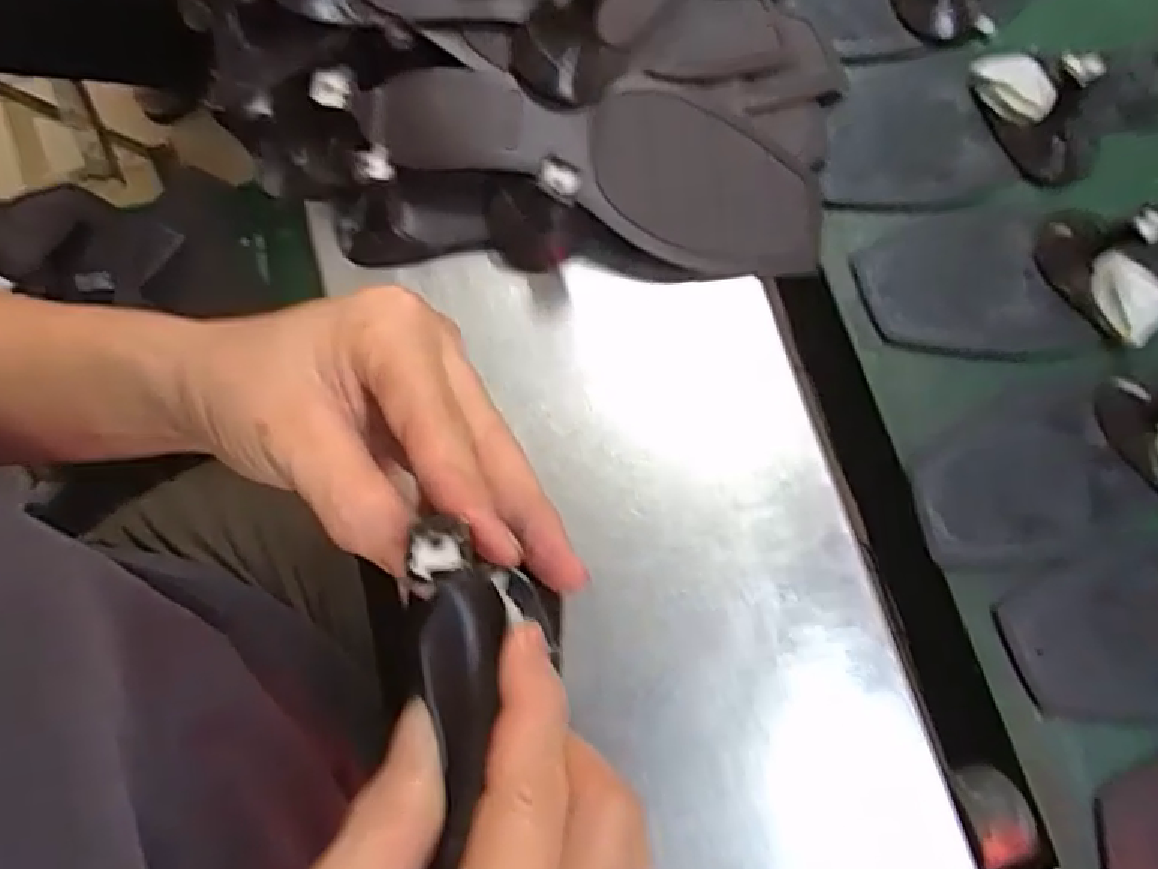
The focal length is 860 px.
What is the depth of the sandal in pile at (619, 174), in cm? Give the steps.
Opposite edges: (355, 96), (816, 263)
Physical span: about 22.7 cm
Span in the image = sqrt((816 - 355)^2 + (263 - 96)^2) = 490 px
Distance = focal length * physical span / span in the image = 860 * 22.7 / 490 = 39.8 cm
